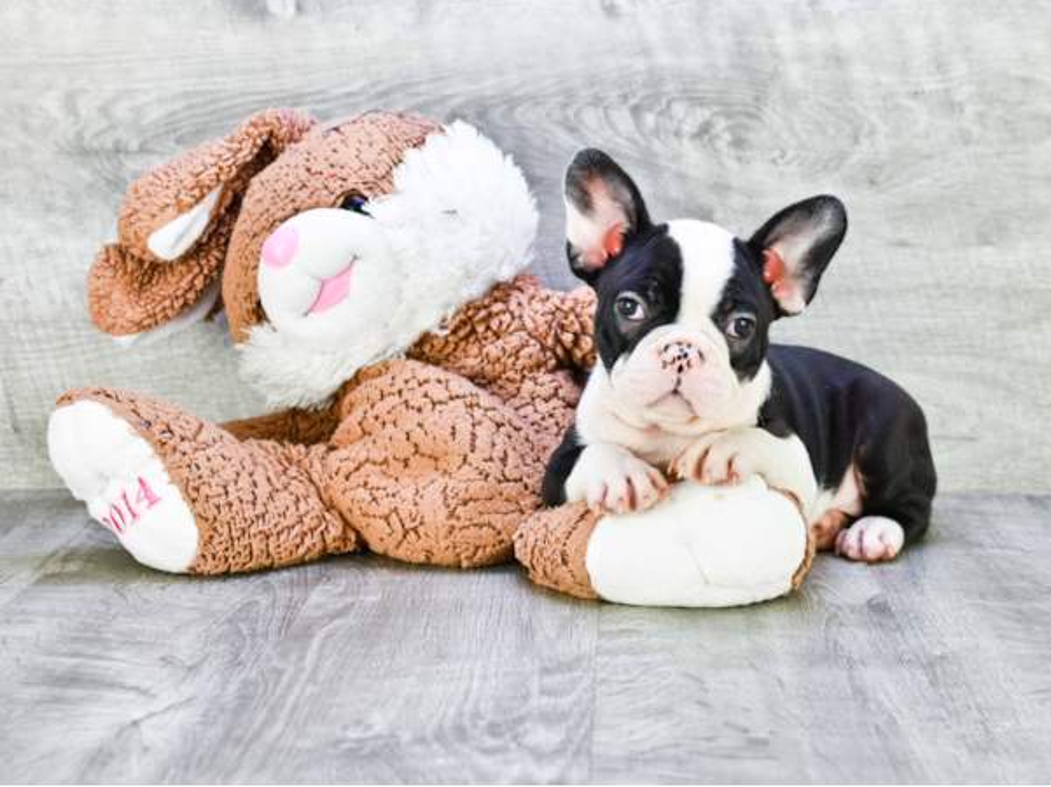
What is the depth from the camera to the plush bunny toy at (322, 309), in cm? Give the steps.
Edges: (58, 401), (576, 401)
Physical span across the line of sight ≈ 28.4 cm
Span in pixels = 576 - 58 = 518 px
Focal length ≈ 1870 px
Depth = focal length · physical span / span in pixels = 1870 · 28.4 / 518 = 102.5 cm
